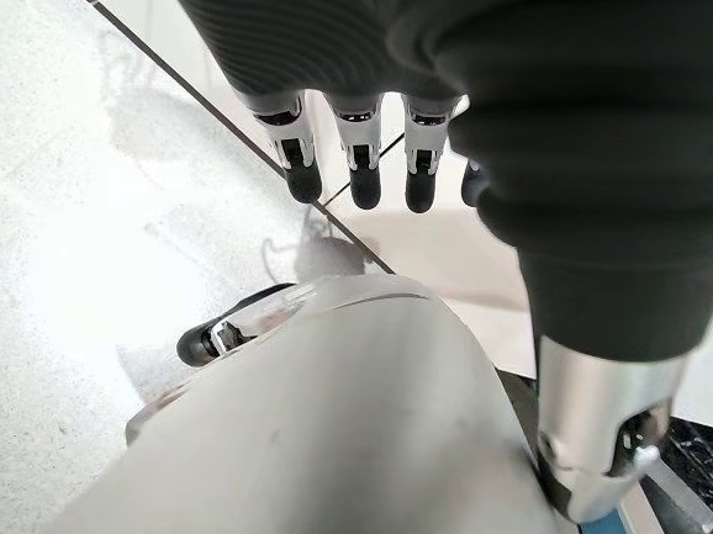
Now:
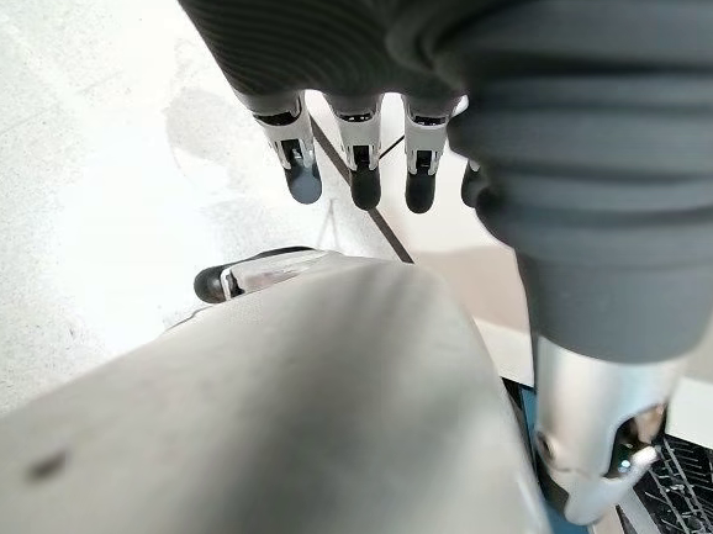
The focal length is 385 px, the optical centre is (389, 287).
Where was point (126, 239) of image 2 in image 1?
[95, 321]
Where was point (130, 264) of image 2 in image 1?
[105, 346]
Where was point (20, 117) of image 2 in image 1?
out of view
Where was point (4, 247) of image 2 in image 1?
out of view
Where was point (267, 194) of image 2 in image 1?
[231, 238]
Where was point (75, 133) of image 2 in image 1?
[12, 222]
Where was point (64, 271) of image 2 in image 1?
[38, 370]
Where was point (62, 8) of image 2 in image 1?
out of view
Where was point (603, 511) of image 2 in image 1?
on the gripper
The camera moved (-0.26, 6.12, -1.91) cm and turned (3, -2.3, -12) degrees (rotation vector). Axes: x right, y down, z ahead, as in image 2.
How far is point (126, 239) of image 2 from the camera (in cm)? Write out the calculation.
Same point in image 1: (95, 321)
Lens distortion: small
Corrected for the turn = (95, 321) rotated by (-3, 2.3, 12) degrees = (115, 281)
Parallax in y = 281 − 239 = 42 px
Pixels from centre = 281 − 287 = -6 px
Depth = (focal length × move down − pixels from centre × move ahead) / parallax = (385 × 6.12 − (-6) × (-1.91)) / 42 = (2356.2 − 11.46) / 42 = 2344.74 / 42 = 55.8 cm
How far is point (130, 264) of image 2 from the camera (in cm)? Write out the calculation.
Same point in image 1: (105, 346)
Lens distortion: small
Corrected for the turn = (105, 346) rotated by (-3, 2.3, 12) degrees = (119, 307)
Parallax in y = 307 − 264 = 43 px
Pixels from centre = 307 − 287 = 20 px
Depth = (focal length × move down − pixels from centre × move ahead) / parallax = (385 × 6.12 − 20 × (-1.91)) / 43 = (2356.2 − (-38.2)) / 43 = 2394.4 / 43 = 55.7 cm
